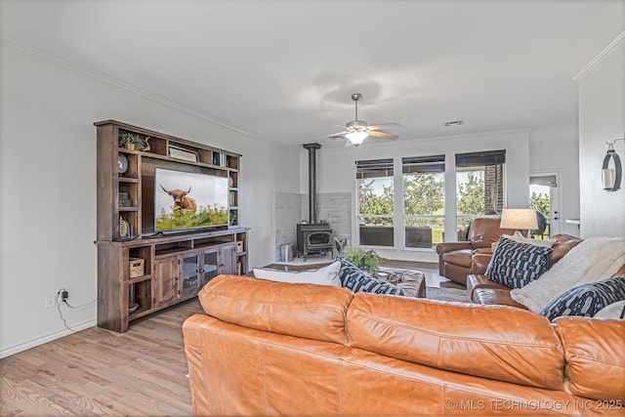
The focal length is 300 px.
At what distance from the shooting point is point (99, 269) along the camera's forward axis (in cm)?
307

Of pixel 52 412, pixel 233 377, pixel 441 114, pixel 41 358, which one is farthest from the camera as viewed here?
pixel 441 114

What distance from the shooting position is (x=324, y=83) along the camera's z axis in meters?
3.34

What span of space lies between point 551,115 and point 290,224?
511 cm

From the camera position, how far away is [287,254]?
20.6ft

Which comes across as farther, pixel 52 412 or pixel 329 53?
pixel 329 53

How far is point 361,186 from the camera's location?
703 centimetres

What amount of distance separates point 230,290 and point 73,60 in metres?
2.91

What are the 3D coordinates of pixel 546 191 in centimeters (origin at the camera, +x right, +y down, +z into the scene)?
(485, -34, 618)

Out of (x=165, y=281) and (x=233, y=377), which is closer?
(x=233, y=377)

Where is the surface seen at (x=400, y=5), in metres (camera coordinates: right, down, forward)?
(0.61, -1.40, 2.06)

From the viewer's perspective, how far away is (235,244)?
14.3 feet

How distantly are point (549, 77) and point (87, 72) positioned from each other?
4.86 meters

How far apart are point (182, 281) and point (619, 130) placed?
15.1 ft

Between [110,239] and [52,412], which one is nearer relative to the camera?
[52,412]

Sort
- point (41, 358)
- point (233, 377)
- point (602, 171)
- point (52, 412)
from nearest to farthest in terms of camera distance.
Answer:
point (233, 377) < point (52, 412) < point (41, 358) < point (602, 171)

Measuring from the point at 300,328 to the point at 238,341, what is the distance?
0.94 ft

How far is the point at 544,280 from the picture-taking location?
234 centimetres

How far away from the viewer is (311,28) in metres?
2.32

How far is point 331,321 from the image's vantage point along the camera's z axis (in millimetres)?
1153

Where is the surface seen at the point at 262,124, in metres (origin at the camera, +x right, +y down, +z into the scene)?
(-0.84, -1.41, 5.00)

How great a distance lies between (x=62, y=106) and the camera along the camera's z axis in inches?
112

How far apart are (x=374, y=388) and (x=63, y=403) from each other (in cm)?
202
